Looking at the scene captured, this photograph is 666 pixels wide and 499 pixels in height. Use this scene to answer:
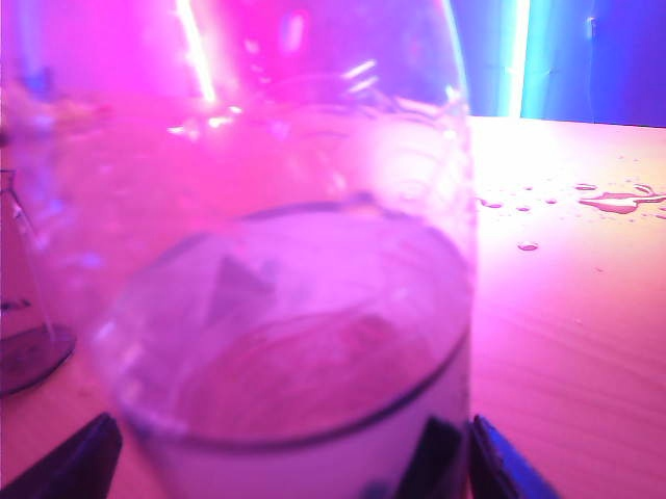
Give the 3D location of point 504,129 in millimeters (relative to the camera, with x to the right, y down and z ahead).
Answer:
(181, -130, 522)

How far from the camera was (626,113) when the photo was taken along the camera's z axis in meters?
1.446

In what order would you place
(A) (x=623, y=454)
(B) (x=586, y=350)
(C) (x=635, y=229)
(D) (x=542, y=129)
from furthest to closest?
(D) (x=542, y=129), (C) (x=635, y=229), (B) (x=586, y=350), (A) (x=623, y=454)

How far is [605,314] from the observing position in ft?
0.837

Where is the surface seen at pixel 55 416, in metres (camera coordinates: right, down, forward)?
(-0.141, 0.084, 0.236)

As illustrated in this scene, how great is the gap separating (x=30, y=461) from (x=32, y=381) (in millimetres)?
54

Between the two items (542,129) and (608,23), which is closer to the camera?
(542,129)

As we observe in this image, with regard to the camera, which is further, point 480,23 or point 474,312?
point 480,23

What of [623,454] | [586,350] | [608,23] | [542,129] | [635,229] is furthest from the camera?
[608,23]

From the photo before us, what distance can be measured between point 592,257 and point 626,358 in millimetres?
90

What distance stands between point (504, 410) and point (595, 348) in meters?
0.063

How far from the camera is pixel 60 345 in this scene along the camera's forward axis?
27.2 centimetres

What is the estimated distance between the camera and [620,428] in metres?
0.196

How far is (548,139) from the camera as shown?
18.85 inches

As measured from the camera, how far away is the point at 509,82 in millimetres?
1599

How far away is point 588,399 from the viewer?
0.210m

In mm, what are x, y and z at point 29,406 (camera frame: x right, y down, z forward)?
(-159, 82, 244)

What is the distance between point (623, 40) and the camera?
1357 mm

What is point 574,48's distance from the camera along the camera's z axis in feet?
4.723

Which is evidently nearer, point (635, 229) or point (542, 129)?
point (635, 229)

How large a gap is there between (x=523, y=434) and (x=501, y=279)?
11.2 centimetres

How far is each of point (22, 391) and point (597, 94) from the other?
1644 mm

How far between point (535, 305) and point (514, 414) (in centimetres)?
8.0
